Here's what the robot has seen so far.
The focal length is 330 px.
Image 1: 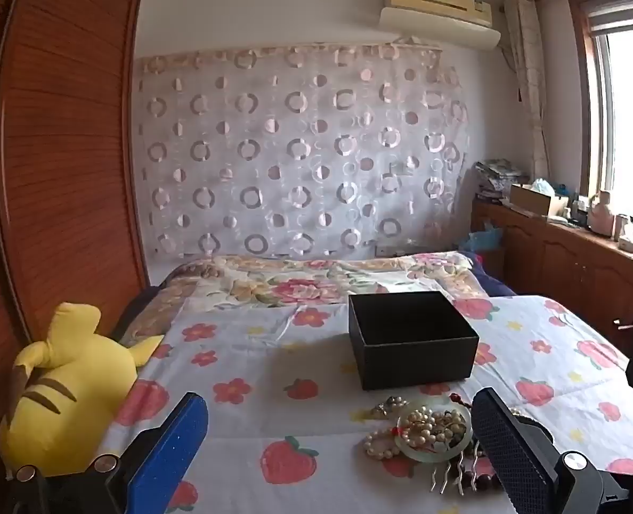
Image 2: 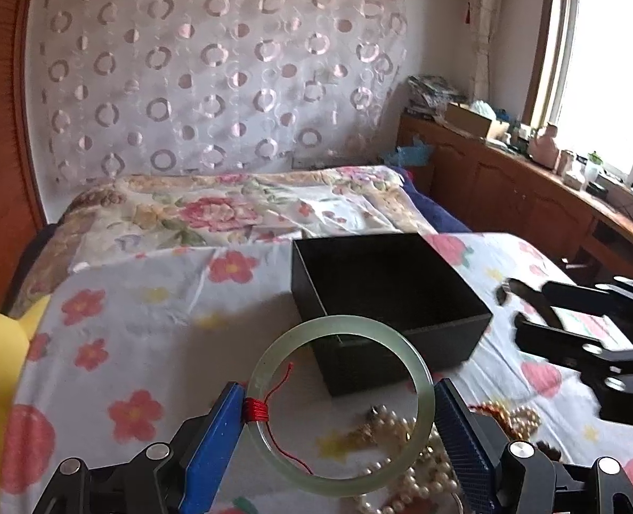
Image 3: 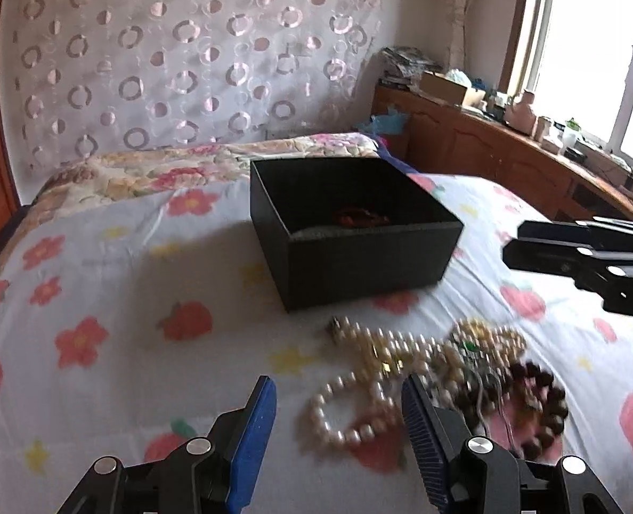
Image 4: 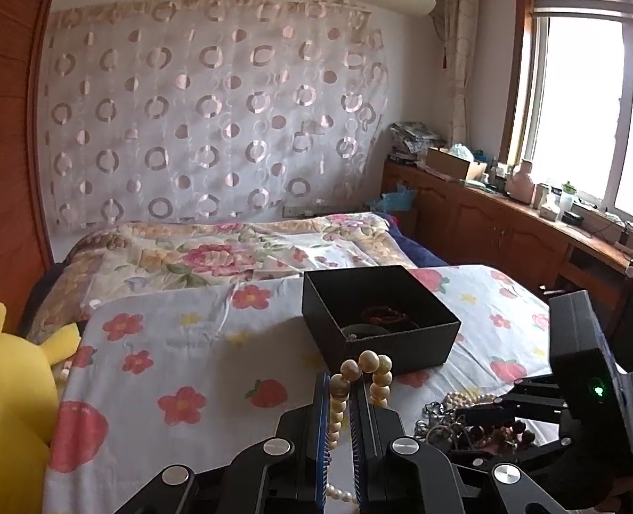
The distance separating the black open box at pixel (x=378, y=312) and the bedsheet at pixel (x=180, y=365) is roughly 23.9 centimetres.
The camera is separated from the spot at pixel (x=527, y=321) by 40.8 centimetres.
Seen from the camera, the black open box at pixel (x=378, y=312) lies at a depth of 39.6 centimetres.
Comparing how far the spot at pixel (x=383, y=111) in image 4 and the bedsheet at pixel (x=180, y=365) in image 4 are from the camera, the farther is the spot at pixel (x=383, y=111) in image 4.
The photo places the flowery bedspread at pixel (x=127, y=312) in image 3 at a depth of 19.4 centimetres.
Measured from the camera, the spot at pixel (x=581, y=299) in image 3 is 25.3 centimetres away.
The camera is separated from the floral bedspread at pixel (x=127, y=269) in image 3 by 22.9 centimetres.
